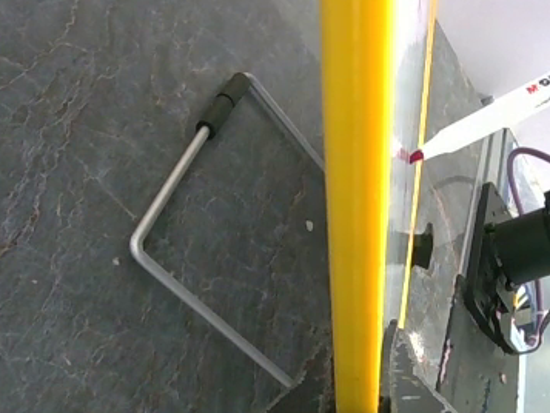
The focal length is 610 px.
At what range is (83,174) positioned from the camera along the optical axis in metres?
0.246

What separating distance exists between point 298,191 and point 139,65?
0.111 m

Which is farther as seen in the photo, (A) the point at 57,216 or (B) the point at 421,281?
(B) the point at 421,281

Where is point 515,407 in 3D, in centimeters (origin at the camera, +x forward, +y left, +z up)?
(48.2, -20.5, -17.2)

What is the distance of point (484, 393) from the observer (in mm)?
444

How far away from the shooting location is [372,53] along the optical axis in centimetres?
5.0

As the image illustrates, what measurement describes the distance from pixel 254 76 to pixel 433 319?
212 millimetres

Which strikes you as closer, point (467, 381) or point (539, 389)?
point (467, 381)

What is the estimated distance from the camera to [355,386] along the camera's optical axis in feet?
0.261

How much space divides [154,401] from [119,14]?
0.572 ft

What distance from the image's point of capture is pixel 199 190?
0.291 m

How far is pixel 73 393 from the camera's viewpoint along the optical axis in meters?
0.207

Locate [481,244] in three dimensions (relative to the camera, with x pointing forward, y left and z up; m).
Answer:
(0.538, -0.190, -0.034)

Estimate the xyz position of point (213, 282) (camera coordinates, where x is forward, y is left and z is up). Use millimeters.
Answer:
(275, 27, -34)

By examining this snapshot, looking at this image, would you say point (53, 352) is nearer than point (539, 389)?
Yes

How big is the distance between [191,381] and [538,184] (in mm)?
726

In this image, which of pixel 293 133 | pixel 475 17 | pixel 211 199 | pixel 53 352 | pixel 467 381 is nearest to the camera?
pixel 53 352

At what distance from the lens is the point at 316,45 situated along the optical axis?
44.1cm

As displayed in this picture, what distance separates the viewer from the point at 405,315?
39.8 cm

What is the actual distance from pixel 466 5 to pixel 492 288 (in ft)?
1.271

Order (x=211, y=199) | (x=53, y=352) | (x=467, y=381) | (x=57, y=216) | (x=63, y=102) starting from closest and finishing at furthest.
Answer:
(x=53, y=352) → (x=57, y=216) → (x=63, y=102) → (x=211, y=199) → (x=467, y=381)

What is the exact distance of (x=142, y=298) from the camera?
0.796ft

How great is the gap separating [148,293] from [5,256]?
0.182ft
